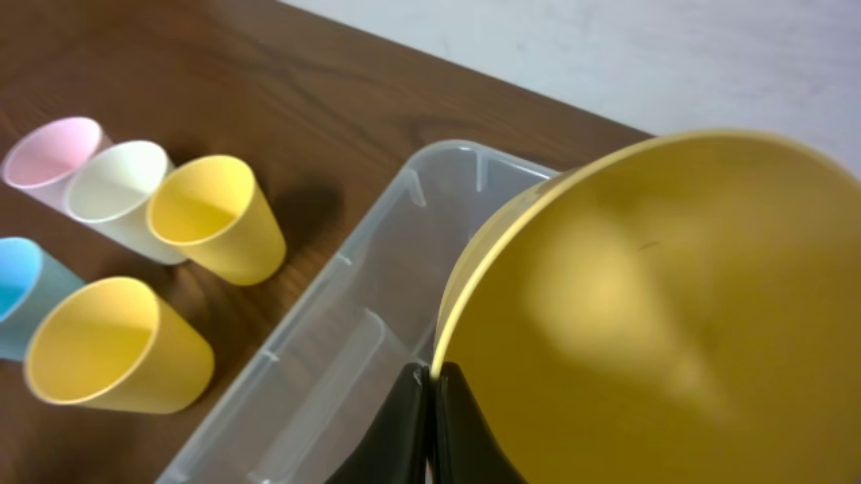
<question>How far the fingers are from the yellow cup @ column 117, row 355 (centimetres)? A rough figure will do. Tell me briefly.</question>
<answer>28 cm in a straight line.</answer>
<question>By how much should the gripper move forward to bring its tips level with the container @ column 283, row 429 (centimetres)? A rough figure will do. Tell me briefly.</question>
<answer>It's 6 cm.</answer>
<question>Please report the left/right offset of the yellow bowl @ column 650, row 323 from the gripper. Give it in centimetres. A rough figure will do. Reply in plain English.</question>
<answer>For the yellow bowl @ column 650, row 323: 7 cm to the right.</answer>
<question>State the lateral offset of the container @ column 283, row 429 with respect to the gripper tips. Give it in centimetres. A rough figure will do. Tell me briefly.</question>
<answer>From here, 6 cm to the left.</answer>
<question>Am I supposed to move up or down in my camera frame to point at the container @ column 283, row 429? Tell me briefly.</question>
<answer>Down, toward the container @ column 283, row 429.</answer>
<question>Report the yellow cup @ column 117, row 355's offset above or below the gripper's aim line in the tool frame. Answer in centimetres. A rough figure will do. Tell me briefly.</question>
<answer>The gripper should go 12 cm down.</answer>
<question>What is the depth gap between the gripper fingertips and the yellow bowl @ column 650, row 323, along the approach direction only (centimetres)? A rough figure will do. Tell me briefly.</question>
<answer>About 5 cm.</answer>
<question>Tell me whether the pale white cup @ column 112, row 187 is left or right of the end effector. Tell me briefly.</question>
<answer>The pale white cup @ column 112, row 187? left.</answer>
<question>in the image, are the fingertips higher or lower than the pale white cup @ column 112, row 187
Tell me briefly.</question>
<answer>The fingertips are lower in the image.</answer>
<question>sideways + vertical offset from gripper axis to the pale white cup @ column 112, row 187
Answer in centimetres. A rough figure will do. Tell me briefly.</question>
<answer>Move 25 cm to the left and 3 cm down.</answer>
